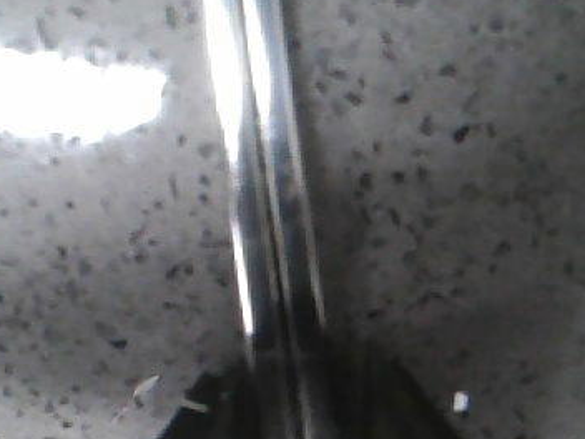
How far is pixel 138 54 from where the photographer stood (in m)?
0.105

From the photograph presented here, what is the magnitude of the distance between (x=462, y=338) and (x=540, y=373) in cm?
1.4

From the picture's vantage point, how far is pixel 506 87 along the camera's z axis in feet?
0.357

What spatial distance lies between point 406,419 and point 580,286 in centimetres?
4.0

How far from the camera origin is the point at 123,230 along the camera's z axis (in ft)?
0.374

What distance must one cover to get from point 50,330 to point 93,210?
0.020m

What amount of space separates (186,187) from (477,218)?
0.041 meters

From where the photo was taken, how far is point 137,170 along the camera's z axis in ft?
0.364

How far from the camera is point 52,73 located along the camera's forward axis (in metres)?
0.106

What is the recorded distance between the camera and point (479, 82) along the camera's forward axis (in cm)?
10.8

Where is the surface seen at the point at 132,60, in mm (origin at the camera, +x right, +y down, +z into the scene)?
(-21, -21, 106)

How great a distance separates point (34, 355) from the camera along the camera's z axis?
0.121 meters

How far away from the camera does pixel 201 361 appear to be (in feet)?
0.401

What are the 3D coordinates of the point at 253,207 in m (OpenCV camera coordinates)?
(-0.005, -0.002, 0.113)

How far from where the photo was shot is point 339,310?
12.0cm

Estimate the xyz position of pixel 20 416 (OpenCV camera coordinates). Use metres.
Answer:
(-0.041, 0.030, 0.124)
